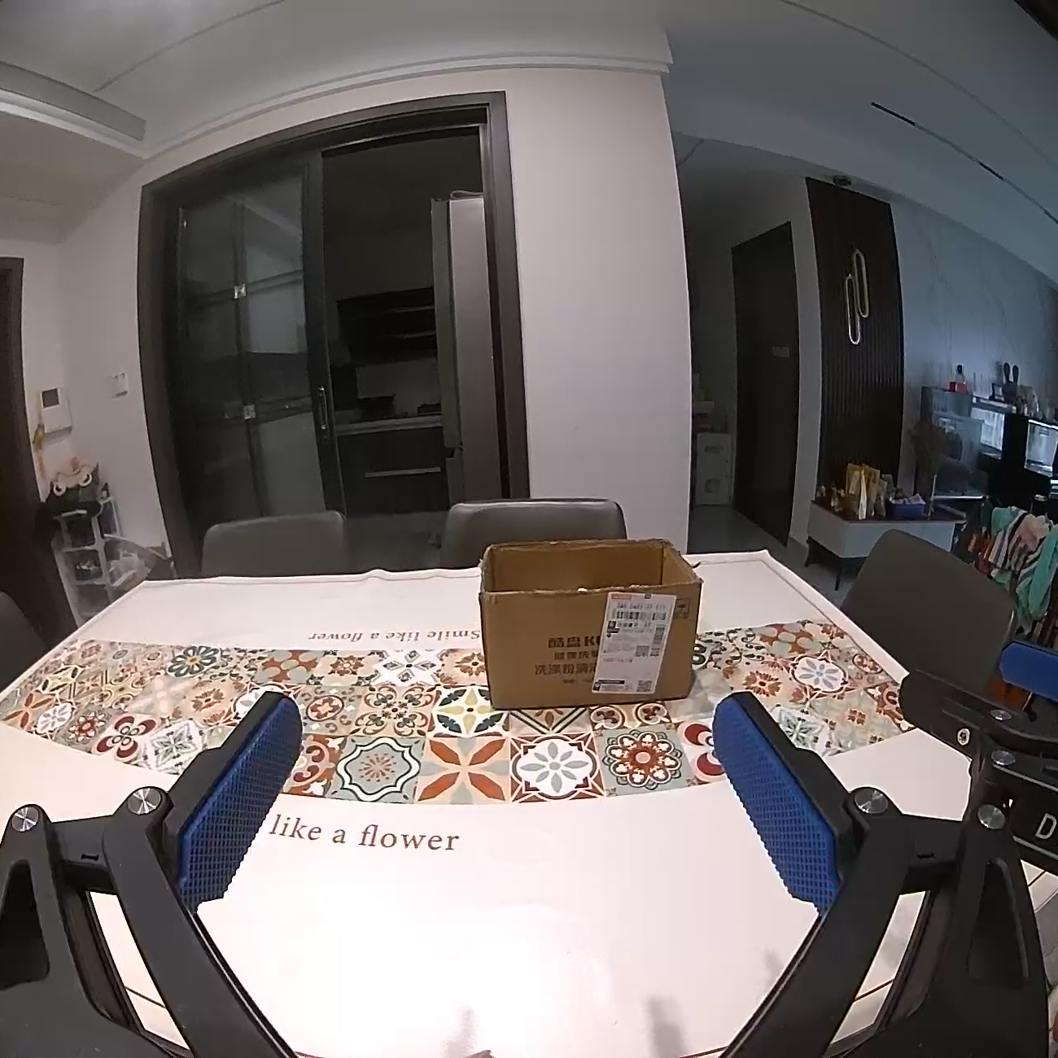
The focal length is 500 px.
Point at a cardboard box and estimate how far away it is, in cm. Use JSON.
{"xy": [583, 622], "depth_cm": 50.9}
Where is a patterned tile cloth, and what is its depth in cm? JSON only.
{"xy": [397, 725], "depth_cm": 53.8}
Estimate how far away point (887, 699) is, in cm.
47.4
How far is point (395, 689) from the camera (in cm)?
60.5
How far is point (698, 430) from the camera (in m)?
3.746
